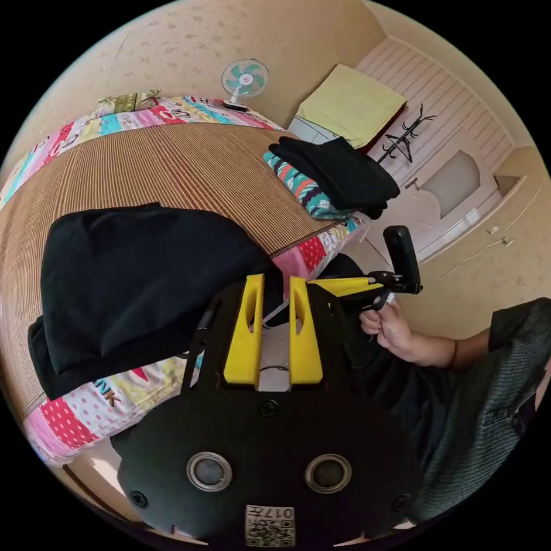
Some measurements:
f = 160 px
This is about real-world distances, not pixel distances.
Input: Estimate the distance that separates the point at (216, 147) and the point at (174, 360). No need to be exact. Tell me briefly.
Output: About 611 millimeters apart.
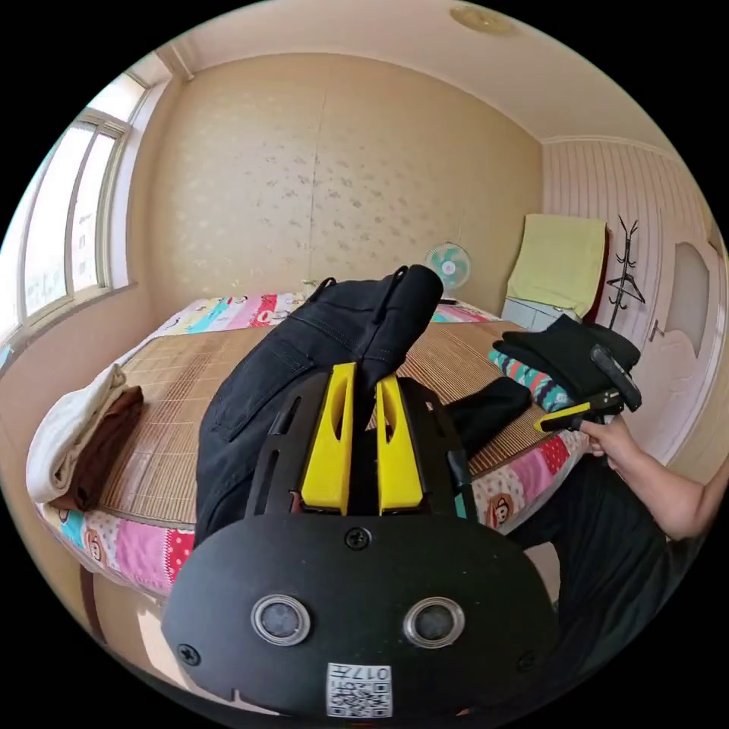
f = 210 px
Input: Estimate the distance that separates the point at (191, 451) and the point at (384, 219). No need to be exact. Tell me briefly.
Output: About 1655 millimeters apart.
